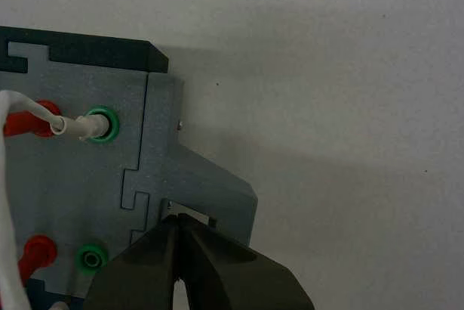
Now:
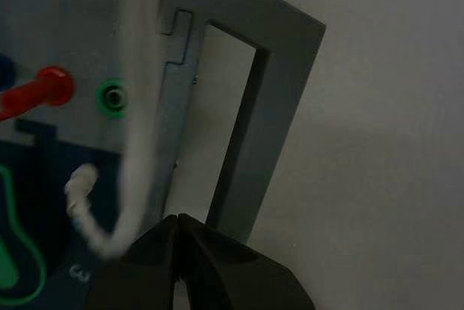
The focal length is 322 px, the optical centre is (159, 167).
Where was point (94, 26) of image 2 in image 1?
[69, 206]
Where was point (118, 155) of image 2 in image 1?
hidden
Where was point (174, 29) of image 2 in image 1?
[133, 209]
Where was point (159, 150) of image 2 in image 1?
hidden
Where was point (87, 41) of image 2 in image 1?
[65, 216]
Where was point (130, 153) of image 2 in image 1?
hidden
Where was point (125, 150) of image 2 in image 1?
hidden
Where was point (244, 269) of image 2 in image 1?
on the gripper
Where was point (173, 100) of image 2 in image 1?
hidden
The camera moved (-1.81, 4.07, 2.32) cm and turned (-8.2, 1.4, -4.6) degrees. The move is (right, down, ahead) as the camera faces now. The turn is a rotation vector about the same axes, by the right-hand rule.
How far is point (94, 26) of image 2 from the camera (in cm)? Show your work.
Match in image 1: (69, 206)
Lens distortion: small
With the camera's turn undone = (69, 206) rotated by (8.2, -1.4, 4.6) degrees = (60, 152)
Parallax in y = 152 - 26 = 126 px
Pixels from centre = 152 - 167 = -15 px
Depth = (focal length · move down - pixels from centre · move ahead) / parallax = (322 · 4.07 - (-15) · 2.32) / 126 = (1310.54 - (-34.8)) / 126 = 1345.34 / 126 = 10.7 cm
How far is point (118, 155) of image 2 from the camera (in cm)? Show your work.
Match in image 1: hidden, so can't triangulate
Depth by eye ≈ 12.3 cm
